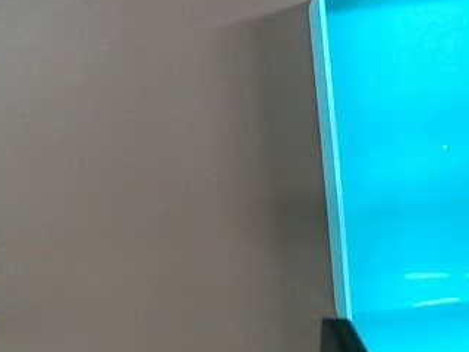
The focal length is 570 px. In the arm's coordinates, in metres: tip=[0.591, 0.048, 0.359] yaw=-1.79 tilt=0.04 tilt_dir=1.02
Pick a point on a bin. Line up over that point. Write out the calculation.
Bin: at (334, 210)
Going straight down, the gripper lands at: (198, 149)
Error right in the picture ≈ 0.113 m
Error up in the picture ≈ -0.043 m
Picture right, in the arm's axes = (cos(yaw), sin(yaw)) = (cos(-1.79), sin(-1.79)) = (-0.217, -0.976)
Picture up, in the arm's axes = (-sin(yaw), cos(yaw)) = (0.976, -0.217)
Move = error right × picture right + error up × picture up = 0.113 × (-0.217, -0.976) + (-0.043) × (0.976, -0.217) = (-0.066, -0.101) m
New position = tip + move = (0.591, 0.048) + (-0.066, -0.101) = (0.525, -0.053) m
Distance to move = √((-0.066)² + (-0.101)²) = 0.121 m
Lined up before moving (within 0.02 m)? 0.121 ≥ 0.02, so no
